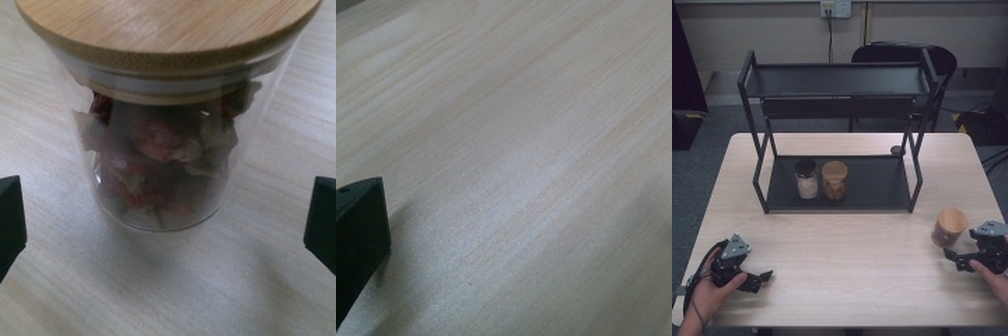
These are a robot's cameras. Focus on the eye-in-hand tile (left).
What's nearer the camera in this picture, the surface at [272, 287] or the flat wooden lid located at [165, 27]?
The flat wooden lid located at [165, 27] is nearer.
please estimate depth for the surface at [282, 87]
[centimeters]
It's 17.0 centimeters away.
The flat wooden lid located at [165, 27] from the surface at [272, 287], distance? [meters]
I'd say 0.098 meters.
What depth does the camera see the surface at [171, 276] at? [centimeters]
About 11.3 centimeters from the camera.
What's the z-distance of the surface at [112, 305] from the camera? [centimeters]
It's roughly 10.6 centimeters from the lens.
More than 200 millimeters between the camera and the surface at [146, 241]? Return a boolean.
false
